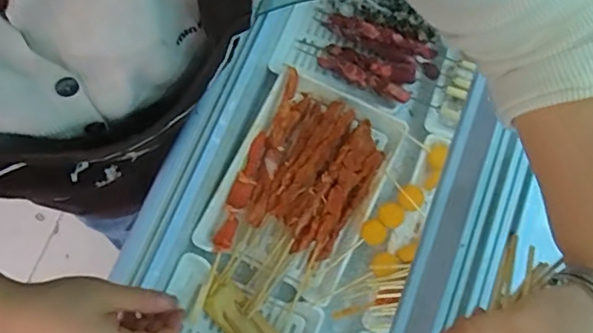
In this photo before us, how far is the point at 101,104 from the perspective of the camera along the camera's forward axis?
0.299m

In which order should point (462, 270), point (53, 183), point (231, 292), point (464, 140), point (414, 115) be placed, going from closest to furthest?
1. point (53, 183)
2. point (462, 270)
3. point (464, 140)
4. point (231, 292)
5. point (414, 115)

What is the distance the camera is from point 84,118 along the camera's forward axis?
301 mm

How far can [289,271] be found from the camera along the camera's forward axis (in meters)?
0.747

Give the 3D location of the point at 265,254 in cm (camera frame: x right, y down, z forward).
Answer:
(-4.3, 12.3, 74.7)

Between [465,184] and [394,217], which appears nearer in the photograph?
[465,184]

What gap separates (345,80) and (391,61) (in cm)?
7.6

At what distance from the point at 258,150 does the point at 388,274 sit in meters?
0.253

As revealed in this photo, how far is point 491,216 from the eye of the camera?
45.7 centimetres

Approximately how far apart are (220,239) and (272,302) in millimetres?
111

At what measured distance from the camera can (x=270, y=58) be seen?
818mm

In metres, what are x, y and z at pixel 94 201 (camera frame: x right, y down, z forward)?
(-0.278, 0.048, 0.740)

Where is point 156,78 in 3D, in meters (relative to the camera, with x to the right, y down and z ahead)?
(-0.077, -0.049, 0.295)

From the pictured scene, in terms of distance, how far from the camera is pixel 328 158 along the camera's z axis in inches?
30.12

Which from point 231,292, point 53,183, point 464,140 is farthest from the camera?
point 231,292

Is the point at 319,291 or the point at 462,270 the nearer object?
the point at 462,270

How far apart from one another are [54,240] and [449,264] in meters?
1.087

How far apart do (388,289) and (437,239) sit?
0.193m

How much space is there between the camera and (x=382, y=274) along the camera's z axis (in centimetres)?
69.1

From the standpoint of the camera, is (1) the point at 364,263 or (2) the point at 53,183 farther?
(1) the point at 364,263

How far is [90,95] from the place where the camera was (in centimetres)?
29.1

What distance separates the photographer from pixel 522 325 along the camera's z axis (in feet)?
0.942

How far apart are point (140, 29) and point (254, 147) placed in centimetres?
52.7
